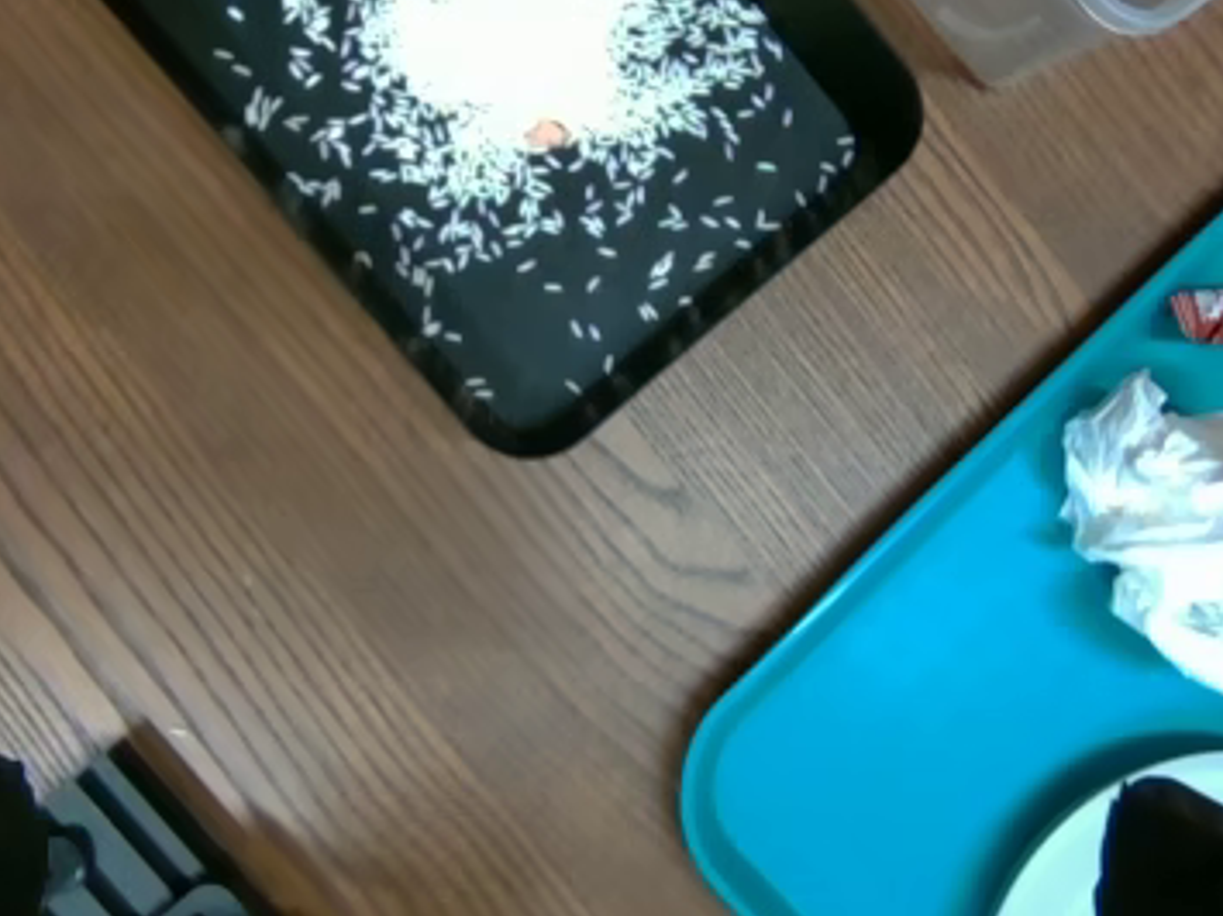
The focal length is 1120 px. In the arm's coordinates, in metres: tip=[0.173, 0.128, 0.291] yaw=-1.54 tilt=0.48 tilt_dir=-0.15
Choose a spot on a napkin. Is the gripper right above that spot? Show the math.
Napkin: at (1186, 483)
Spot straight below the gripper: (488, 531)
Offset right in the image ≈ 0.224 m
Offset up in the image ≈ 0.021 m
Image right, in the arm's axes = (cos(yaw), sin(yaw)) = (cos(-1.54), sin(-1.54)) = (0.031, -1.000)
Image up, in the arm's axes = (-sin(yaw), cos(yaw)) = (1.000, 0.031)
Move = offset right * image right + offset up * image up = 0.224 * (0.031, -1.000) + 0.021 * (1.000, 0.031) = (0.028, -0.223) m
New position = tip + move = (0.173, 0.128) + (0.028, -0.223) = (0.201, -0.095) m
Distance to move = sqrt(0.028^2 + (-0.223)^2) = 0.225 m
Lined up (within 0.02 m)? 0.225 >= 0.02, so no
